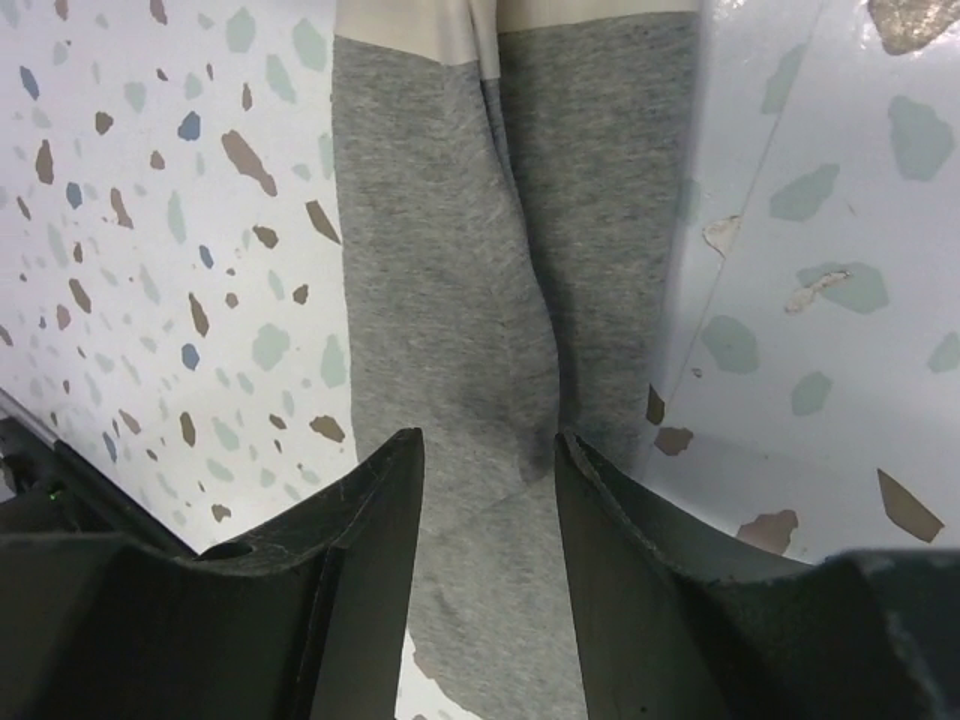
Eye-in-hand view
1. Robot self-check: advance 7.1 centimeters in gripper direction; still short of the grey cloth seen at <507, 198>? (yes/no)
No.
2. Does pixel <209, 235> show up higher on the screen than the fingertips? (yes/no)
Yes.
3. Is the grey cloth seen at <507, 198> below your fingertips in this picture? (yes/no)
No.
